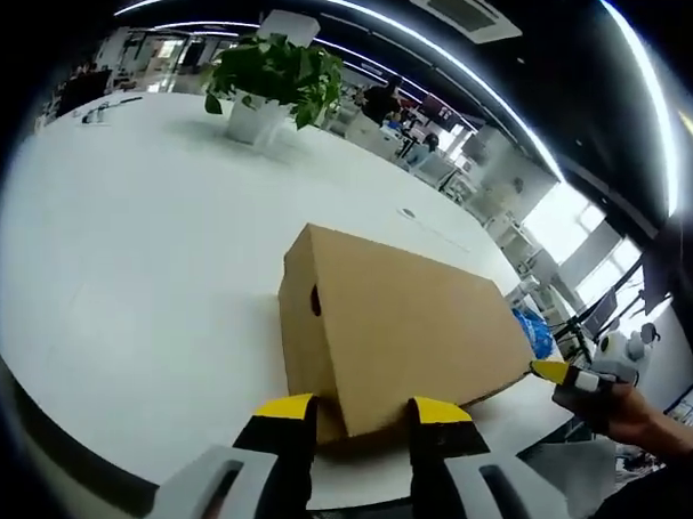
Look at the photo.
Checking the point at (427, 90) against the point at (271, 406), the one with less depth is the point at (271, 406).
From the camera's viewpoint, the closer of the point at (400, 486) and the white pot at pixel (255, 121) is the point at (400, 486).
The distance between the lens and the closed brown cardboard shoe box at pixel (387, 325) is 137 mm.
